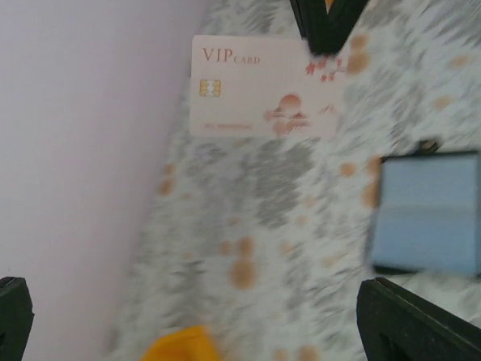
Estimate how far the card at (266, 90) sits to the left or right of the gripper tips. right: 39 millimeters
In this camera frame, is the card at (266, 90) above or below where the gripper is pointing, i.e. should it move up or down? up
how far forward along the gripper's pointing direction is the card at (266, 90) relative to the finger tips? 119 millimeters
